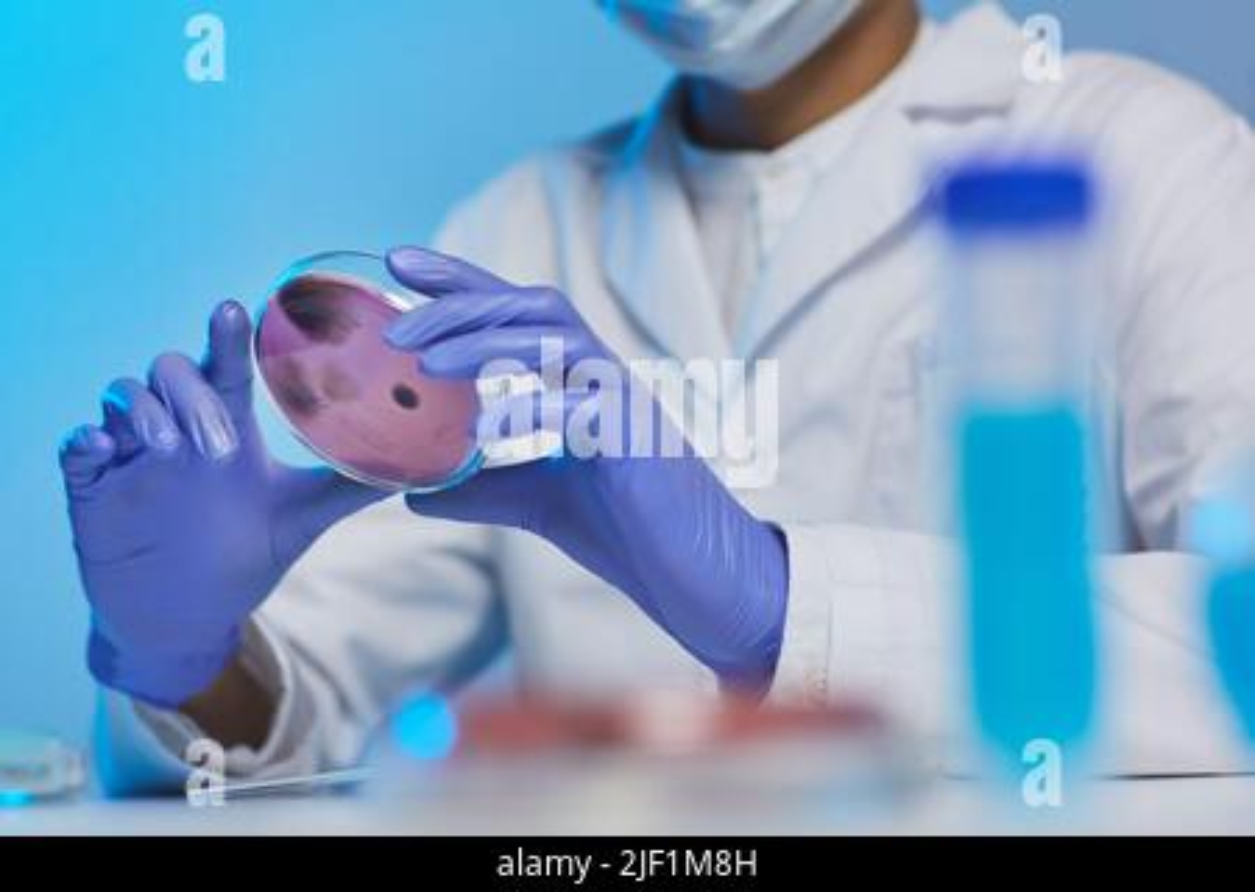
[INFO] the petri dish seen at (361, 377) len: 88 mm
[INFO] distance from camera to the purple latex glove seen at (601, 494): 1134 mm
